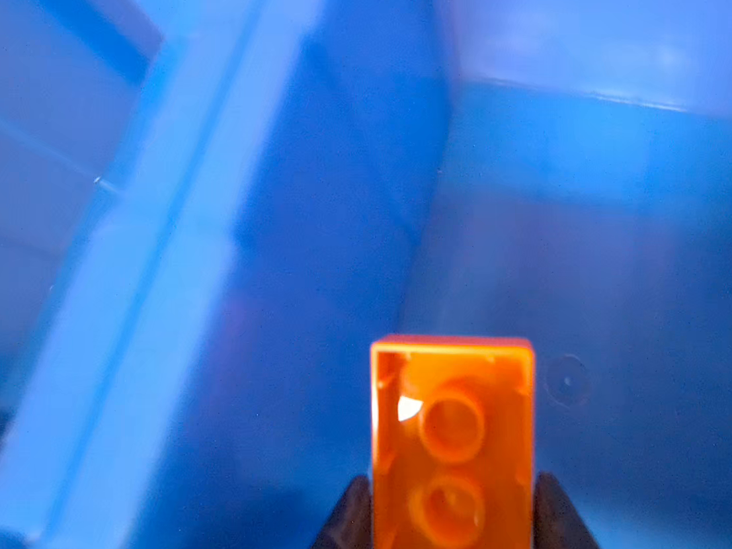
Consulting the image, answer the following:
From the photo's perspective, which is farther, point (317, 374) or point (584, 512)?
point (584, 512)

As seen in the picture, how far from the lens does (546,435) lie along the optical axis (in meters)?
0.145

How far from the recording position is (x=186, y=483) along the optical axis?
0.236ft

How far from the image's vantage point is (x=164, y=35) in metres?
0.232

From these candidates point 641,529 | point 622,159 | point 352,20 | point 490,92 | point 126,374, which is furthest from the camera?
point 490,92

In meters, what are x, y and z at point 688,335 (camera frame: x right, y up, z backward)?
(0.113, -0.020, -0.140)

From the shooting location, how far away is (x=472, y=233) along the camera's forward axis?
0.171 m

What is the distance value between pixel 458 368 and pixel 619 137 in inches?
5.35

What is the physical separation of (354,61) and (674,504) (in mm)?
154

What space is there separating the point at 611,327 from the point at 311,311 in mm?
111

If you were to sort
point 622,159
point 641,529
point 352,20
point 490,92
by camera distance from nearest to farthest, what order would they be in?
point 352,20, point 641,529, point 622,159, point 490,92

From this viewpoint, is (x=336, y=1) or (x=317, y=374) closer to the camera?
(x=336, y=1)

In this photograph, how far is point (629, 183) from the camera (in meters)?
0.158

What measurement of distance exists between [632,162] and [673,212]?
2.4cm

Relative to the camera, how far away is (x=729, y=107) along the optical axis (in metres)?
0.148

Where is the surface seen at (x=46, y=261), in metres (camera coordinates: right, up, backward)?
(-0.131, 0.006, -0.215)

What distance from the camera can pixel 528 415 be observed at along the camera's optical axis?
7.9 cm

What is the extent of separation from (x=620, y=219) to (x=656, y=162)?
0.091 ft

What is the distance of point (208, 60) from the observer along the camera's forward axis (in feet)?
0.261

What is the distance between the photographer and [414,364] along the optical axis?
8.3 centimetres

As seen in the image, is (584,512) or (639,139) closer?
(584,512)

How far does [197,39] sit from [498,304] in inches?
4.80

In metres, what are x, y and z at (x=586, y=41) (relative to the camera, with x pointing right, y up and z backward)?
(0.079, 0.079, -0.146)
